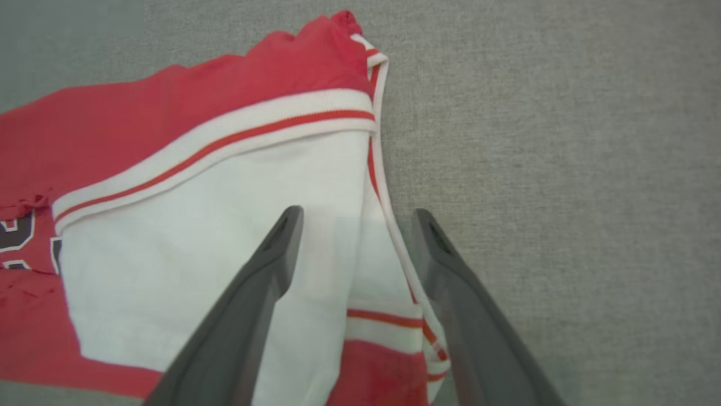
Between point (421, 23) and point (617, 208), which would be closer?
point (617, 208)

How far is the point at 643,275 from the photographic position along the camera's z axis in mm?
109

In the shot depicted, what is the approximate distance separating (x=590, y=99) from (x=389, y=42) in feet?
0.321

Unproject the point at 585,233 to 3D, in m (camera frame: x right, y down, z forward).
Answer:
(0.094, 0.013, 0.114)

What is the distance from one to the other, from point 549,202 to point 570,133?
1.30 inches

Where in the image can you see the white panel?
(197, 225)

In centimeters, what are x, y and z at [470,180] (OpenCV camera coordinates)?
(4.9, -1.0, 12.3)

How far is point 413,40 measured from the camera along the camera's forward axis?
13.8 centimetres

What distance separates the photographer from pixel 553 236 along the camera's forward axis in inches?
4.54

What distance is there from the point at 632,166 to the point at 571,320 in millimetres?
71

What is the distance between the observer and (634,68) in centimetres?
12.2

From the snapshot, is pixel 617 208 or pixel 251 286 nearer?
pixel 251 286

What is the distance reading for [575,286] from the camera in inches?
4.40

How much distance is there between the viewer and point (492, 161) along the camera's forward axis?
0.123 m

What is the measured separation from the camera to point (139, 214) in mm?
122

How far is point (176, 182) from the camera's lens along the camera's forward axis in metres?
0.121

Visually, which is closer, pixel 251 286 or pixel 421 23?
pixel 251 286

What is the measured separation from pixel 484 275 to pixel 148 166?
0.513ft
